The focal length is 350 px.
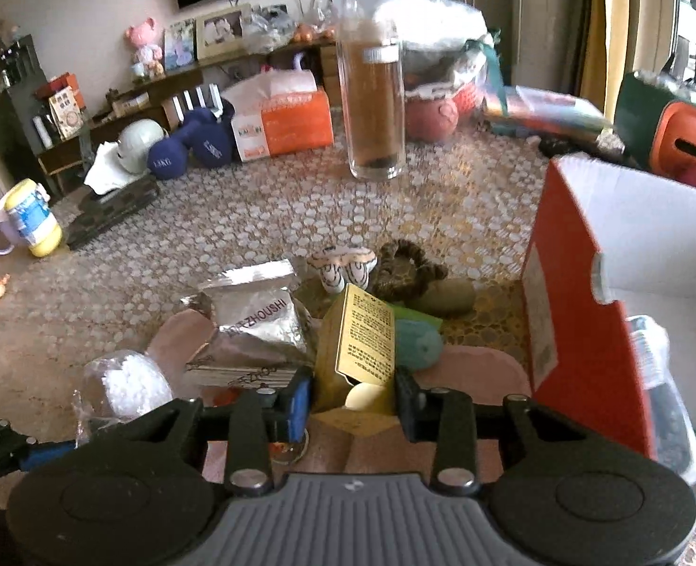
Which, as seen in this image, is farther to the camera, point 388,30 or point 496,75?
point 496,75

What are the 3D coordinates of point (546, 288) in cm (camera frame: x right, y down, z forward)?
(12.7, 0.3, 20.2)

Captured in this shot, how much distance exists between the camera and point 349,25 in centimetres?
28.9

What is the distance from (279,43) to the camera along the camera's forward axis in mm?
1354

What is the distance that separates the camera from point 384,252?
0.296m

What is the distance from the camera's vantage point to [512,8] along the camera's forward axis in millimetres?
1204

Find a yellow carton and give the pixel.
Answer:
[361,337]

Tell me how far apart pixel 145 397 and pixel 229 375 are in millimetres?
63

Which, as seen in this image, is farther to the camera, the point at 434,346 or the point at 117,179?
the point at 117,179

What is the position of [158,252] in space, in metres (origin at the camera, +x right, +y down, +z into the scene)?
(-0.211, -0.035, 0.354)

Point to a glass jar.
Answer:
[372,97]

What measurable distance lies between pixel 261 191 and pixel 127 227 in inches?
7.59

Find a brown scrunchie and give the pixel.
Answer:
[402,267]

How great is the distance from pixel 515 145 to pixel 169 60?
2.069 metres

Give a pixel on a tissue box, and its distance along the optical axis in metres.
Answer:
(281, 120), 0.435 metres

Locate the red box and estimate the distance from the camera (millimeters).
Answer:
[573, 305], 157 millimeters

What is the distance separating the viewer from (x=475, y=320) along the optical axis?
251mm

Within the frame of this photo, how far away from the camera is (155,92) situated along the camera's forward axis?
1.585 metres

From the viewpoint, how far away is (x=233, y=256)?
33.1 cm

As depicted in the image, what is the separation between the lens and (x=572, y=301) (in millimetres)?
159

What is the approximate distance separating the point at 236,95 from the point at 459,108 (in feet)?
1.037

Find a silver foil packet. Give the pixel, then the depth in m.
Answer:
(257, 319), 0.219 m

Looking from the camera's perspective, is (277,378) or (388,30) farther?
(388,30)
